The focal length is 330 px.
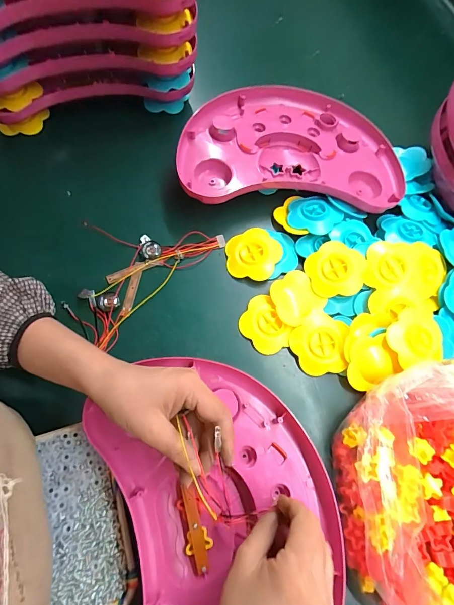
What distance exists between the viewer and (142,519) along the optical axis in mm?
324

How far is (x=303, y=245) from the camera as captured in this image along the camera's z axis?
48.6 cm

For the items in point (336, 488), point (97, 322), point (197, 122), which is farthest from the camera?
point (197, 122)

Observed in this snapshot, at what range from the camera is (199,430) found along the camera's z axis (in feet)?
1.036

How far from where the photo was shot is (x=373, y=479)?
1.147ft

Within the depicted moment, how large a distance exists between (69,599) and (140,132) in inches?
25.96

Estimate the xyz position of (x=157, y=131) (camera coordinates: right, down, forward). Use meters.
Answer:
(-0.126, -0.311, 0.602)

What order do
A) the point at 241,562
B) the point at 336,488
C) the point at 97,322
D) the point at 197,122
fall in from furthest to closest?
the point at 197,122 → the point at 97,322 → the point at 336,488 → the point at 241,562

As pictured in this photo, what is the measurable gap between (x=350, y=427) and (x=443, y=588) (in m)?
0.168

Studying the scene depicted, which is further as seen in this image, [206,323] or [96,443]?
[206,323]

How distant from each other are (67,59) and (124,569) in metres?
0.636

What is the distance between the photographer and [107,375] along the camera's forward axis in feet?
0.961

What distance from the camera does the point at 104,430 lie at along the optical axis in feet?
1.136

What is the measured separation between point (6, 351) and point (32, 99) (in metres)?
0.407

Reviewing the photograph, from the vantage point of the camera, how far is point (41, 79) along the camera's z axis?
1.608 ft

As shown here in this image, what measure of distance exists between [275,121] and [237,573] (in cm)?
58.3

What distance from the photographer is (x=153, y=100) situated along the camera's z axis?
54.2cm

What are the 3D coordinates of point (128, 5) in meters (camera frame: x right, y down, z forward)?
(-0.132, -0.395, 0.440)

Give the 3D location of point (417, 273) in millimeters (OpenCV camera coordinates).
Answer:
(261, -40, 454)

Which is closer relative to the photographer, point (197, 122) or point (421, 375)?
point (421, 375)

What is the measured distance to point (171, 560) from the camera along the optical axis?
0.321 metres

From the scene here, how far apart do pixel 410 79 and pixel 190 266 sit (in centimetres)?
66.0
